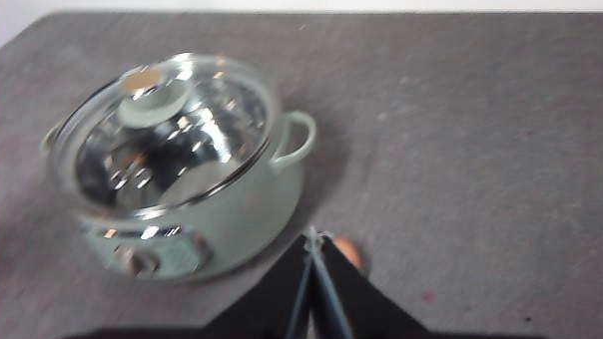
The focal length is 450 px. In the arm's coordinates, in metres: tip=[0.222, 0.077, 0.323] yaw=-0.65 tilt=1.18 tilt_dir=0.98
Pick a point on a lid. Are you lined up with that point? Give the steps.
Lid: pixel (160, 139)
Going straight down, the gripper lands: below the image
Error right in the image ≈ -0.217 m
Error up in the image ≈ 0.317 m
Image right, in the arm's axes = (cos(yaw), sin(yaw)) = (cos(-0.65), sin(-0.65)) = (0.796, -0.605)
Image up, in the arm's axes = (-sin(yaw), cos(yaw)) = (0.605, 0.796)
Move = error right × image right + error up × image up = -0.217 × (0.796, -0.605) + 0.317 × (0.605, 0.796) = (0.019, 0.384) m
Target = tip + move = (0.222, 0.077) + (0.019, 0.384) = (0.241, 0.461) m
Length of the move = √(0.019² + 0.384²) = 0.384 m
Lined up (within 0.02 m)? 0.384 ≥ 0.02, so no
